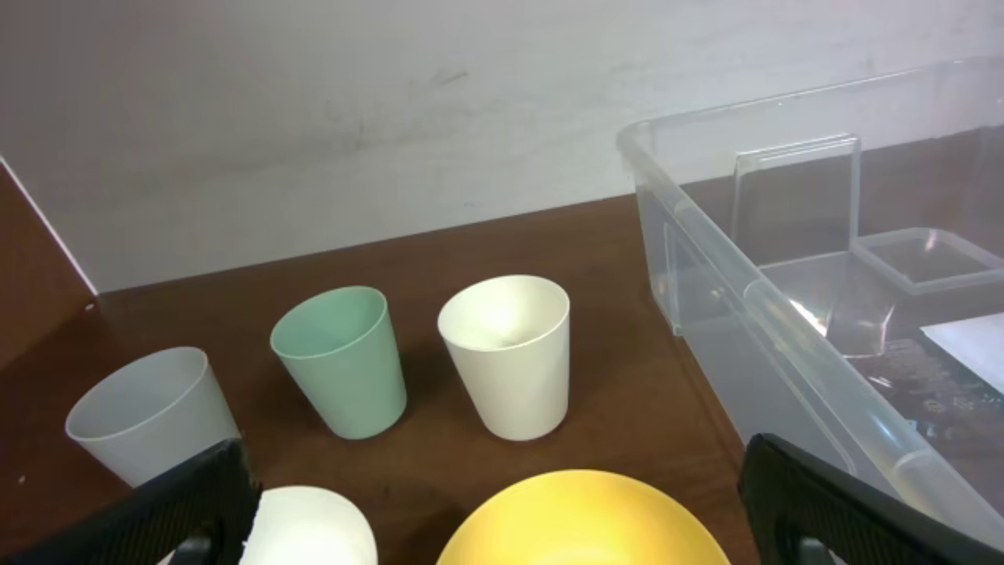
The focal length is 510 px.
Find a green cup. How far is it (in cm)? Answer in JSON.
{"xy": [333, 335], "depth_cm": 36.5}
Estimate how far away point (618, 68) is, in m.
0.552
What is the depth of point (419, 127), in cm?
57.6
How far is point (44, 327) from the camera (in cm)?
58.2
